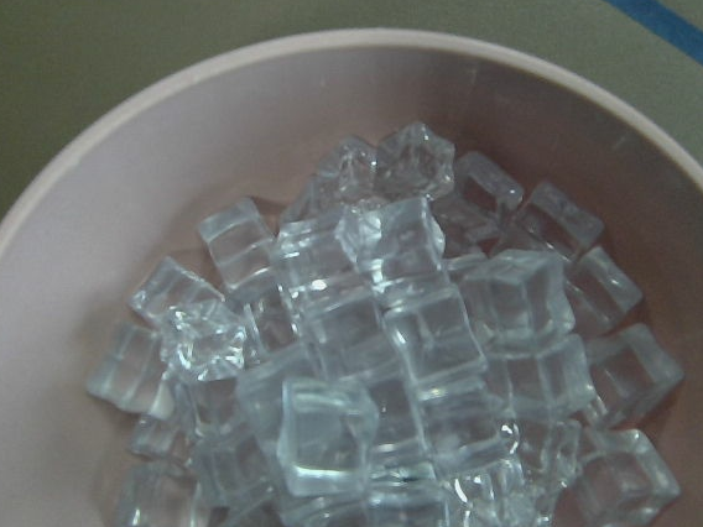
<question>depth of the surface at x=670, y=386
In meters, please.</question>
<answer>0.164</answer>
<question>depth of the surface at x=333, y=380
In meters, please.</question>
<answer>0.165</answer>
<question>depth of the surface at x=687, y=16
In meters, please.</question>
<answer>0.211</answer>
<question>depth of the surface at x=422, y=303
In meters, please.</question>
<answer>0.165</answer>
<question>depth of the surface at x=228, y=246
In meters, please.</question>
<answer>0.183</answer>
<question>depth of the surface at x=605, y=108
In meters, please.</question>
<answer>0.121</answer>
